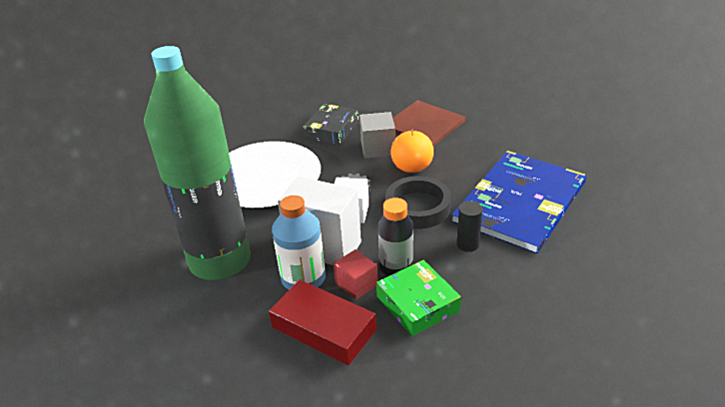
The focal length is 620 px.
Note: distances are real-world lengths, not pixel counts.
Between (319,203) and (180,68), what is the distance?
0.240 metres

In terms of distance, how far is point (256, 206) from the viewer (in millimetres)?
937

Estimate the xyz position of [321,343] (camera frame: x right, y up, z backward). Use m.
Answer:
(-0.049, -0.165, -0.732)

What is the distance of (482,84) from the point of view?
1246 mm

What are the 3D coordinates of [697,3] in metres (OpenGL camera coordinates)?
(0.813, 0.486, -1.516)

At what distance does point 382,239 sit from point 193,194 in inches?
9.57

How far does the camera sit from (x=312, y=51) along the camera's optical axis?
1.401 m

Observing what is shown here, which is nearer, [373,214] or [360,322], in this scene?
[360,322]

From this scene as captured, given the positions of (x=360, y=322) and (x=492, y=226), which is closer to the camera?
(x=360, y=322)

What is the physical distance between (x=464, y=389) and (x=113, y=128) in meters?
0.834

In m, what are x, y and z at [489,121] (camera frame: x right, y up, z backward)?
(0.232, 0.150, -1.136)

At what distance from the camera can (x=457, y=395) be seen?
0.688 m

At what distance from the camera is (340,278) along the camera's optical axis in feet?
2.671

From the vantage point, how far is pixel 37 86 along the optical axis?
132.7 cm

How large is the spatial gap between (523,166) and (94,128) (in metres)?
0.789

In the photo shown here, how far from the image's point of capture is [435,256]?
86.3cm

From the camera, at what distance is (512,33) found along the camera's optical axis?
56.24 inches

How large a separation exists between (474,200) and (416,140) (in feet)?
0.443

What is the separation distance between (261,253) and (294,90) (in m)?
0.482

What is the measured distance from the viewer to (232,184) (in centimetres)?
79.2
